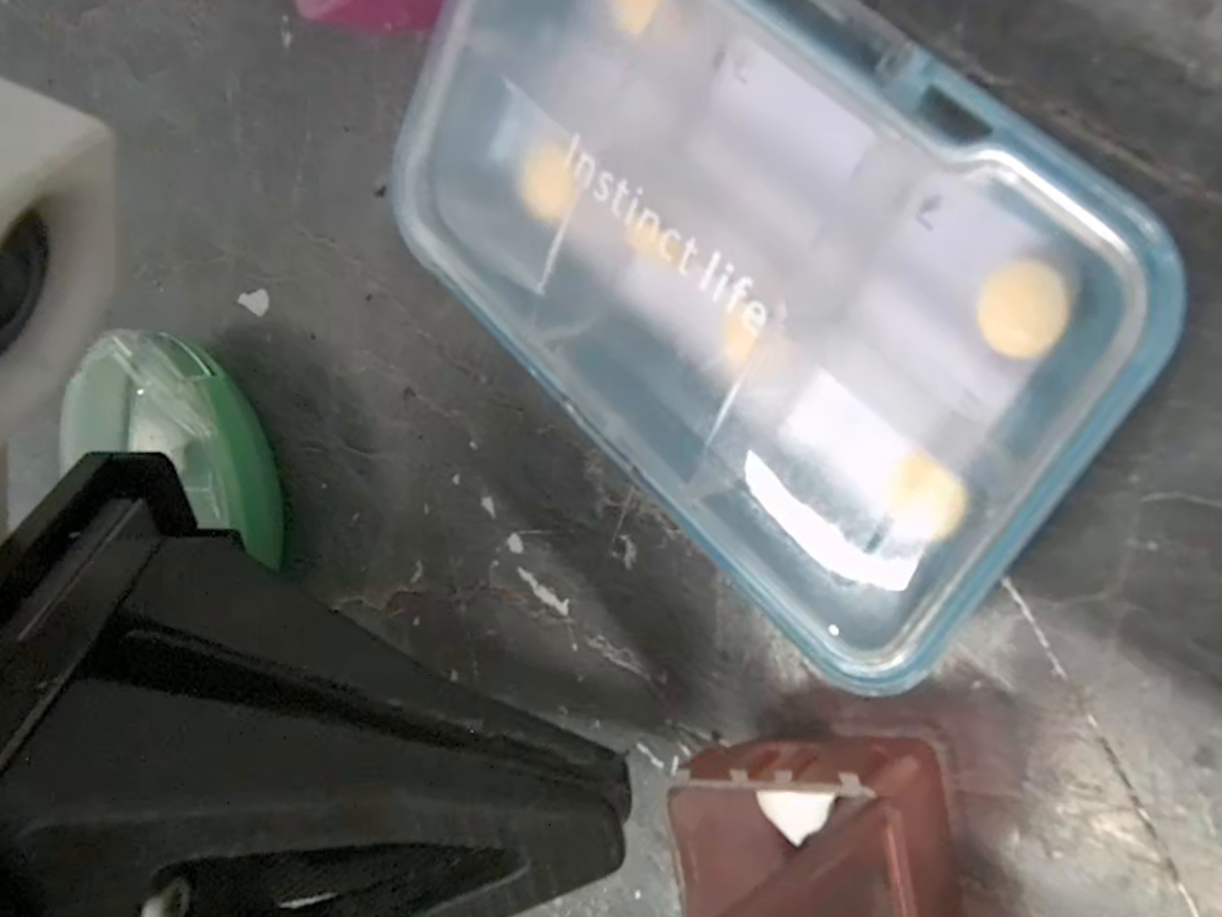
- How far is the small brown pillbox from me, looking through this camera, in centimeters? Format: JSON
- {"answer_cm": 13.5}
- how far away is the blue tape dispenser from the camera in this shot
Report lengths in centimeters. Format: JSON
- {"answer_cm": null}
